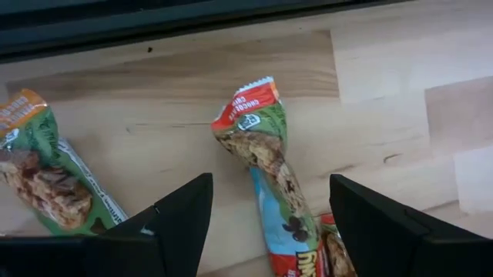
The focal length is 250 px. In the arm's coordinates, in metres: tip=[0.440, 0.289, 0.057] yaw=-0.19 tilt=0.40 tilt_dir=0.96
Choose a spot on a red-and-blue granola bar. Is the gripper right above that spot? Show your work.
Red-and-blue granola bar: pixel (269, 193)
Where the gripper would land: (270, 183)
Gap right in the image ~ 0.002 m
Gap up in the image ~ -0.006 m
Image right, in the arm's axes = (cos(yaw), sin(yaw)) = (cos(-0.19), sin(-0.19)) = (0.982, -0.189)
Image up, in the arm's axes = (-sin(yaw), cos(yaw)) = (0.189, 0.982)
Move = gap right * image right + gap up * image up = 0.002 * (0.982, -0.189) + (-0.006) * (0.189, 0.982) = (0.001, -0.006) m
New position = tip + move = (0.440, 0.289) + (0.001, -0.006) = (0.441, 0.283) m
Distance to move = sqrt(0.001**2 + (-0.006)**2) = 0.006 m
Lined up (within 0.02 m)? 0.006 < 0.02, so yes
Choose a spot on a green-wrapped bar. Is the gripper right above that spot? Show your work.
Green-wrapped bar: pixel (46, 173)
Where the gripper would land: (270, 183)
Gap right in the image ~ -0.097 m
Gap up in the image ~ 0.006 m
Image right, in the arm's axes = (cos(yaw), sin(yaw)) = (cos(-0.19), sin(-0.19)) = (0.982, -0.189)
Image up, in the arm's axes = (-sin(yaw), cos(yaw)) = (0.189, 0.982)
Move = gap right * image right + gap up * image up = -0.097 * (0.982, -0.189) + 0.006 * (0.189, 0.982) = (-0.094, 0.024) m
New position = tip + move = (0.440, 0.289) + (-0.094, 0.024) = (0.346, 0.313) m
Distance to move = sqrt((-0.094)**2 + 0.024**2) = 0.097 m
Lined up (within 0.02 m)? 0.097 >= 0.02, so no
